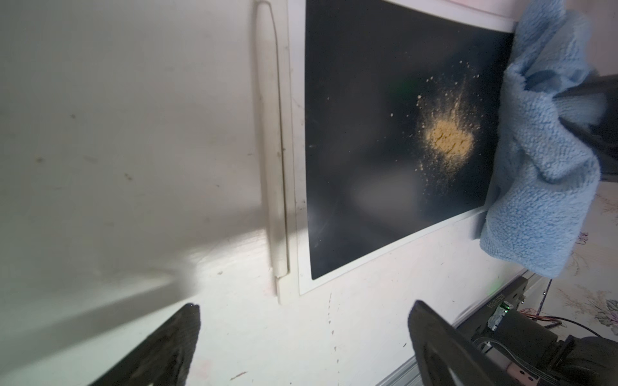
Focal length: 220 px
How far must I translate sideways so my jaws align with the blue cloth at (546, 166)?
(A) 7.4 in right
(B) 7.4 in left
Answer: A
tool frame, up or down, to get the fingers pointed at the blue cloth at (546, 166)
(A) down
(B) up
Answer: B
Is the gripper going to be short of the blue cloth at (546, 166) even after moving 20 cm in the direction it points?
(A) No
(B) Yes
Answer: A
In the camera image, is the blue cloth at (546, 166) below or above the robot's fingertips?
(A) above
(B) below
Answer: A
